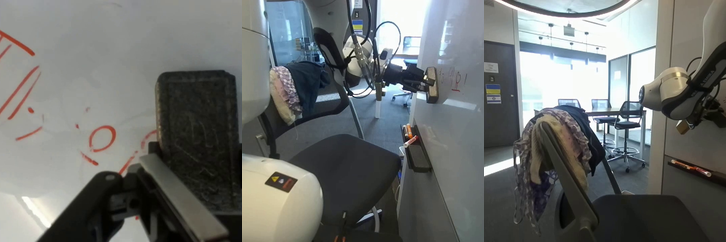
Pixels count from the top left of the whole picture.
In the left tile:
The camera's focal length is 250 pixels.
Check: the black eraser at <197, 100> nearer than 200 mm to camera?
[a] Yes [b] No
[a]

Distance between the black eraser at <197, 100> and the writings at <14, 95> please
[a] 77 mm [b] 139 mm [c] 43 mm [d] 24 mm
[b]

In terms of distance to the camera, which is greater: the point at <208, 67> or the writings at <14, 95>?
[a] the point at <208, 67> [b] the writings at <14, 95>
[b]

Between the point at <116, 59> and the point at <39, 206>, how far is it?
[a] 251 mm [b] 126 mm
[b]

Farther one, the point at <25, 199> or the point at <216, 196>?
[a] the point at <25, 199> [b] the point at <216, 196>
[a]

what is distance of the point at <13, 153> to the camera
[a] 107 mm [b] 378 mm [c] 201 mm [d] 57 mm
[c]

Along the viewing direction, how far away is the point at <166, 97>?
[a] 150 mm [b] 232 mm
[a]

